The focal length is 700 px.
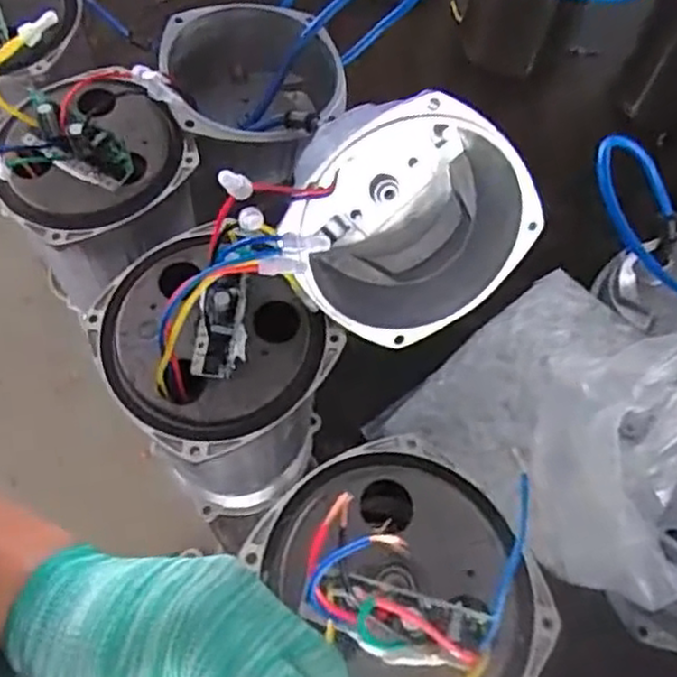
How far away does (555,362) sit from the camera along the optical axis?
594 mm

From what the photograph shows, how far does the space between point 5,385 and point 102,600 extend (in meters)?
1.324

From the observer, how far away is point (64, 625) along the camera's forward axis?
0.289 meters

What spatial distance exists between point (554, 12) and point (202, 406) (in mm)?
606

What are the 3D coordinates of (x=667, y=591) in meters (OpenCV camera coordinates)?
(0.194, 0.148, 0.457)

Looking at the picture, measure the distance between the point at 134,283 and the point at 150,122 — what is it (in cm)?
11.8

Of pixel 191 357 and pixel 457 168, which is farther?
pixel 457 168

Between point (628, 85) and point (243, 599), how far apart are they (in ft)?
2.400

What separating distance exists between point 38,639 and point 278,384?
16.8 cm

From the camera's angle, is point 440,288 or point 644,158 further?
point 644,158

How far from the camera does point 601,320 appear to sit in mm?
604

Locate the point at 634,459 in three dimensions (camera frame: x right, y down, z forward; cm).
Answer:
(20.9, 8.4, 53.5)

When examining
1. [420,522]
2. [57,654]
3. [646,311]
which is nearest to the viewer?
[57,654]

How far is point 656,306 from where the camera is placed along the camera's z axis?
0.602 m

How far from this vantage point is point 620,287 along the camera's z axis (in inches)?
24.73

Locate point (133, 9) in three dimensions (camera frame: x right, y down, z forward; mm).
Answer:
(-259, -415, 820)

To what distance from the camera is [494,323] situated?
2.036ft

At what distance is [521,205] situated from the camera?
15.67 inches

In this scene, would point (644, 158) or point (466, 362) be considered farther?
point (466, 362)

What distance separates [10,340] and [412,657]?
4.391ft

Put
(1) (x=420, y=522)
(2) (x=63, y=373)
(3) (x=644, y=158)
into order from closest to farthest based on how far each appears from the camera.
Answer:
(1) (x=420, y=522) → (3) (x=644, y=158) → (2) (x=63, y=373)

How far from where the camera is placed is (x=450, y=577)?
360 mm

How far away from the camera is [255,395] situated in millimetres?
388
